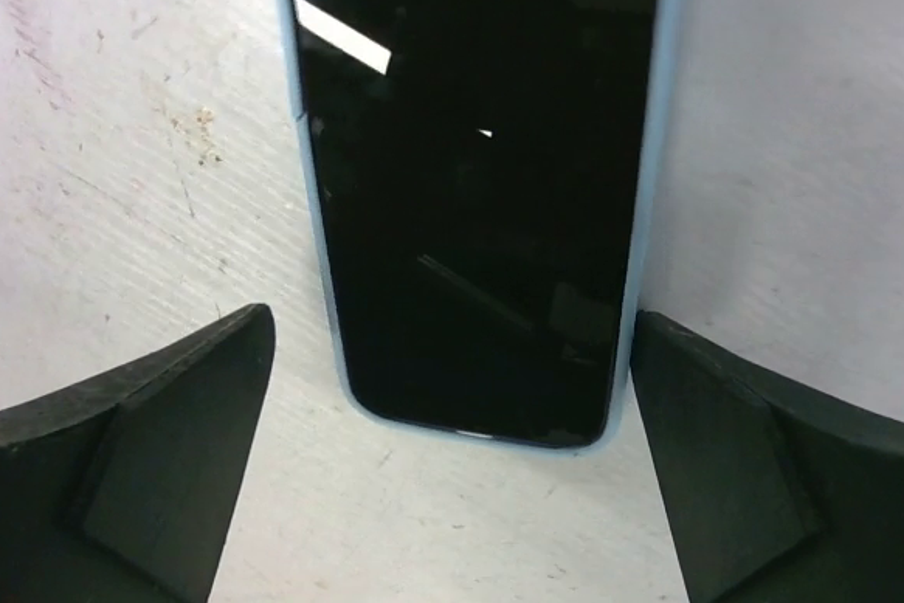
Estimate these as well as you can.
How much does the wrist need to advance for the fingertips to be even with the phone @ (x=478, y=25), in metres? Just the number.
0.021

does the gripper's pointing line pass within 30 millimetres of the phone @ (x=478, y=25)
No.

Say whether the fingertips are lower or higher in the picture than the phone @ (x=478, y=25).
Lower.

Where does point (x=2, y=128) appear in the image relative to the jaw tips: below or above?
Above.

